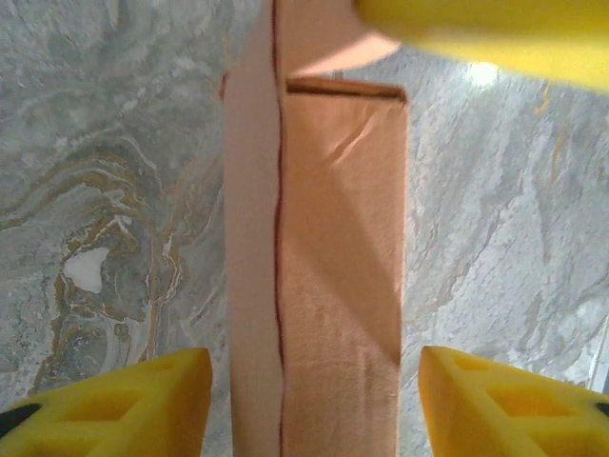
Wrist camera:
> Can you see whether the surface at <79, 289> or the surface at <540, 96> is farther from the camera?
the surface at <540, 96>
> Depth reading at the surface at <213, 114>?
17.4 centimeters
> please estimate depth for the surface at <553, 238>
21.3 centimeters
